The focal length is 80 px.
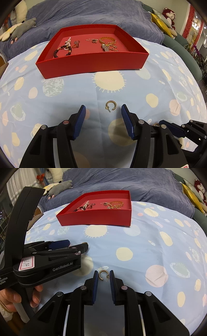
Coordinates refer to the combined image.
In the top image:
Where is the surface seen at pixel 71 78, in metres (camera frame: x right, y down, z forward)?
(-0.067, -0.018, 0.153)

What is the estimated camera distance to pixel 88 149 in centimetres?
8.7

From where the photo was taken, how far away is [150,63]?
0.215 metres

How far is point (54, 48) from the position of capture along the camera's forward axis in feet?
0.635

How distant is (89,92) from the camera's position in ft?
0.462

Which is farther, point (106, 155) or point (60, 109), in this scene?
point (60, 109)

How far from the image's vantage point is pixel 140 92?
0.153m

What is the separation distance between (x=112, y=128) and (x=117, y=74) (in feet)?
0.367

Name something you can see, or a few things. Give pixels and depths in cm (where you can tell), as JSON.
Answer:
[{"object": "yellow cushion", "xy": [160, 22]}, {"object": "red tray", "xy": [90, 64], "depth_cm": 14.8}, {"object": "thin chain", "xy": [92, 40]}, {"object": "light blue cloth", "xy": [51, 103], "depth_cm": 11.9}, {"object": "purple-blue blanket", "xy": [90, 15]}, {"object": "gold bracelet", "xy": [108, 40]}]

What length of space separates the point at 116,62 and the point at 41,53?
0.167 m

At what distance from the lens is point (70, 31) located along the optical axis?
0.252 m

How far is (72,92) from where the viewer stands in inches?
5.37

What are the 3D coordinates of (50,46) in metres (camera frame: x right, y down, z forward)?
(-0.148, -0.112, 0.165)

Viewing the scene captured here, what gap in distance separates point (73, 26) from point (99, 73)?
0.254m

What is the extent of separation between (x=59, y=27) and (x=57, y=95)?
72.0cm

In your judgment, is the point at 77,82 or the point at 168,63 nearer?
the point at 77,82

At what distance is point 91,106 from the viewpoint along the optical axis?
0.127 meters

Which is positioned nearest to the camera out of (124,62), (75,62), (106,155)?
(106,155)
